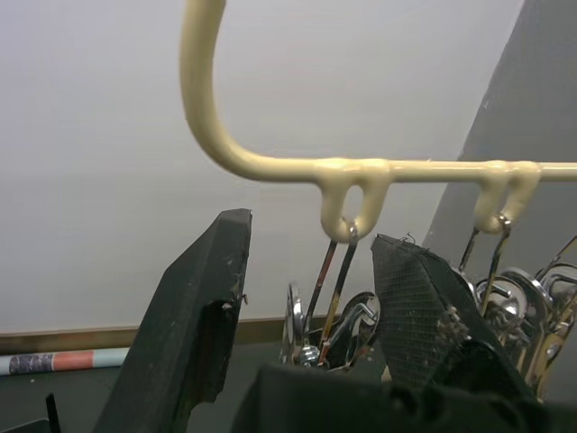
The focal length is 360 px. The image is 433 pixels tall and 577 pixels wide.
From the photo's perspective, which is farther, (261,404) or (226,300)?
(226,300)

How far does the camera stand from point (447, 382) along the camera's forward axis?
2.51 inches

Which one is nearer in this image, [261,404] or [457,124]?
[261,404]

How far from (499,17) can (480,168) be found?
781 mm

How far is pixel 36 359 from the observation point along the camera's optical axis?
0.690 metres

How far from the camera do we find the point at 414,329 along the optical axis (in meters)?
0.076

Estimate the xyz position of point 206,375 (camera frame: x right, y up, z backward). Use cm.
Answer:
(-1.5, -3.0, -6.5)

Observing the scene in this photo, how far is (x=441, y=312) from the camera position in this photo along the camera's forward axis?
0.226ft

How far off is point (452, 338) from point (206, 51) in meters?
0.069

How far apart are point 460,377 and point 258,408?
40 millimetres

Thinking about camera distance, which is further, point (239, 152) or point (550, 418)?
point (239, 152)

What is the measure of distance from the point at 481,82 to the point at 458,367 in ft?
2.815

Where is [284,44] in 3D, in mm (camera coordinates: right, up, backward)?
(-9, 291, -598)

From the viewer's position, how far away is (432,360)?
0.068 metres

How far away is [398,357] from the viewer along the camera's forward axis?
0.078 meters

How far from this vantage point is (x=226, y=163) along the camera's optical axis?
0.101 meters

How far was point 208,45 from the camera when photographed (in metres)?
0.063

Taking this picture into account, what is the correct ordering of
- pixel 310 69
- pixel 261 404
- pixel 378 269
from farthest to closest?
pixel 310 69 > pixel 378 269 > pixel 261 404

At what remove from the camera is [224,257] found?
7.2 cm

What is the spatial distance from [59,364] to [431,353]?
0.836 m

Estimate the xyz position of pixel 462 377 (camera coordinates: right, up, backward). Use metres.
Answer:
(0.031, -0.029, -0.063)

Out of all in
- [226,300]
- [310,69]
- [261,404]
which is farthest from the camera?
[310,69]

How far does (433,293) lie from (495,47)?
85.2 centimetres
